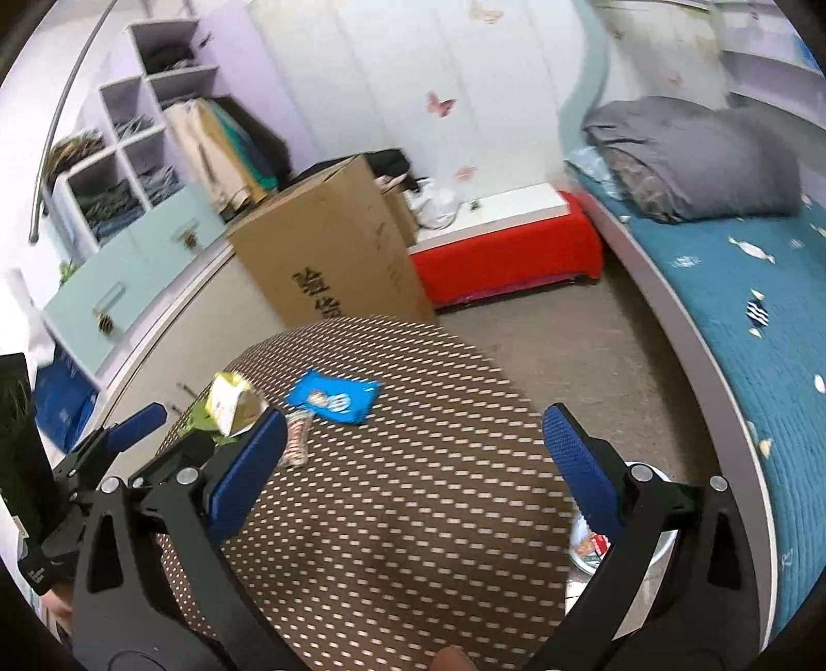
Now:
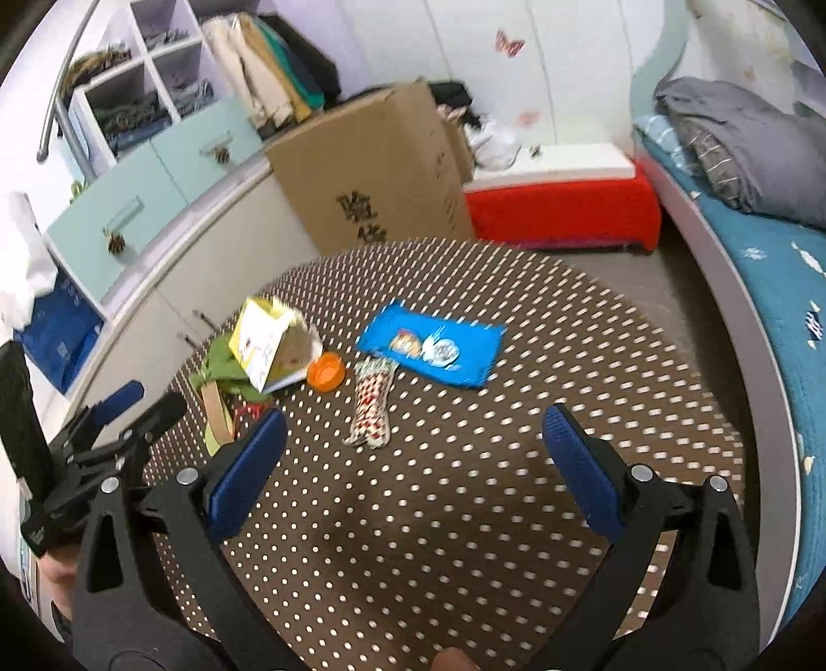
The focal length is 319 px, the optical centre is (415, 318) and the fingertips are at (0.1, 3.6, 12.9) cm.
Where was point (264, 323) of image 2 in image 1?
[227, 390]
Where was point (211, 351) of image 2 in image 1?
[193, 412]
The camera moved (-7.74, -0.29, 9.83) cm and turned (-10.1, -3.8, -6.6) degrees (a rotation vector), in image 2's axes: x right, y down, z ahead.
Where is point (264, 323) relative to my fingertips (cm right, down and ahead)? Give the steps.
Match in image 1: (227, 390)
Lens distortion: too large to triangulate
Depth by eye: about 24.2 cm
Right of the camera: about -12.5 cm
Down from the camera: about 0.4 cm
From the fingertips = (right, down, depth) - fingertips = (-12.5, 0.4, 24.2) - (0.1, 3.6, 12.9) = (-12.6, -3.2, 11.3) cm
If I closed now, would that point be between the fingertips? no
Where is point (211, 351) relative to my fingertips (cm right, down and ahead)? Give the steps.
Match in image 1: (193, 412)
Lens distortion: too large to triangulate
Depth by eye: about 27.0 cm
Right of the camera: about -20.4 cm
Down from the camera: about 3.3 cm
From the fingertips = (right, down, depth) - fingertips = (-20.4, 3.3, 27.0) - (0.1, 3.6, 12.9) = (-20.5, -0.3, 14.1) cm
If I closed now, would that point be between the fingertips? no
